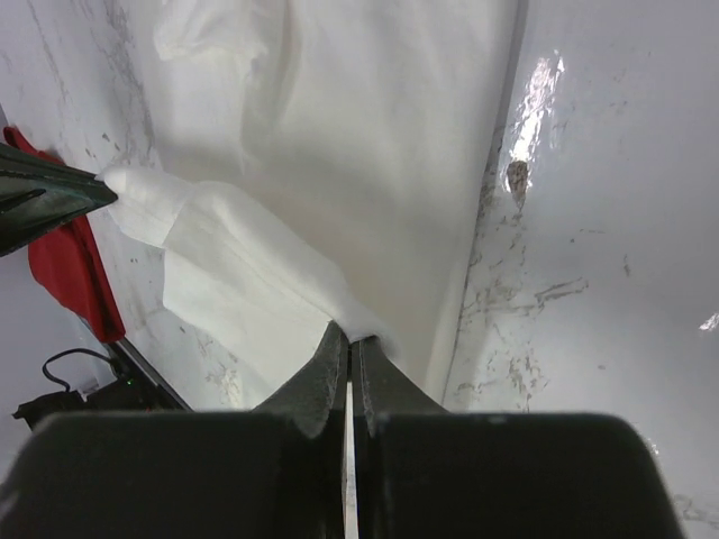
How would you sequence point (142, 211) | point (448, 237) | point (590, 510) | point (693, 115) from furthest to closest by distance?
point (142, 211) → point (448, 237) → point (693, 115) → point (590, 510)

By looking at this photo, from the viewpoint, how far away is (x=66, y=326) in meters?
0.83

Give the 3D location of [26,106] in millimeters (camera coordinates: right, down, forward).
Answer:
(-375, -187, 493)

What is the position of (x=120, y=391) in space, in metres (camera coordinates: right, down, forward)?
(-0.322, 0.164, 0.594)

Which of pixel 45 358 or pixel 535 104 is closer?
pixel 535 104

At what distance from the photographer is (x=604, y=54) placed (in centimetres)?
11.2

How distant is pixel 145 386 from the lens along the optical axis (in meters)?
0.60

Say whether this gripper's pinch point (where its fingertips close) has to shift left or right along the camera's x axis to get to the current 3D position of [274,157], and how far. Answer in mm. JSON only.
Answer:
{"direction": "left", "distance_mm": 39}

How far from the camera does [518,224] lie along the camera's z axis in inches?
5.78

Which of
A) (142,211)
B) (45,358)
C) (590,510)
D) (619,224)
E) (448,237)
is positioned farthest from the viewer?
(45,358)

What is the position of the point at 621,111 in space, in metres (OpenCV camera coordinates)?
(0.070, -0.042, 0.115)

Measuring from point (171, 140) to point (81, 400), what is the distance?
0.46 meters

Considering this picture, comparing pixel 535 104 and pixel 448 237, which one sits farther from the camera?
pixel 448 237

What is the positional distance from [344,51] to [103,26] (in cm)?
22.6

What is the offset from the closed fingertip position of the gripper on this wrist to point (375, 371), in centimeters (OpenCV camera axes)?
(0.6, 0.2, -5.0)

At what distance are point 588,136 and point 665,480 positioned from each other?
11.6 centimetres

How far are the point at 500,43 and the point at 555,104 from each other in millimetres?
25

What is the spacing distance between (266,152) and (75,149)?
32.6 centimetres

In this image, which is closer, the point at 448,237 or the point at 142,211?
the point at 448,237

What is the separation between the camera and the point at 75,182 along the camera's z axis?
0.26 m

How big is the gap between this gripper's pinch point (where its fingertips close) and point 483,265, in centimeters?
5.5

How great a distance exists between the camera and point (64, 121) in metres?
0.42

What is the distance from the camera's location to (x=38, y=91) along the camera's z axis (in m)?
0.44

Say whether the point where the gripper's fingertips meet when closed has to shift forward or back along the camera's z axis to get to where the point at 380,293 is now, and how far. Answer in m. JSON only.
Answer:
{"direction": "forward", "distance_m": 0.051}

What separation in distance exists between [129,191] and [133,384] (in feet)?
1.42

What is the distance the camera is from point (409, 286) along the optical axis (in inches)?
7.42

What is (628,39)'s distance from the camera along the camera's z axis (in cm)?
10.8
